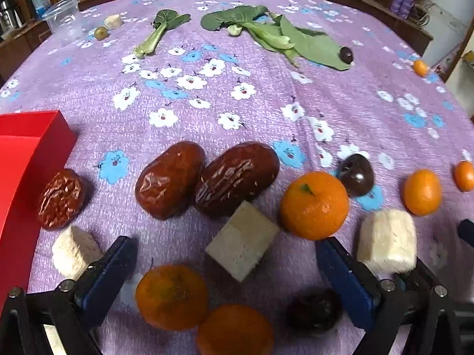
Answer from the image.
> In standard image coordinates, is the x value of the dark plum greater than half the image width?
yes
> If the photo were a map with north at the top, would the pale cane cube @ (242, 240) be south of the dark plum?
no
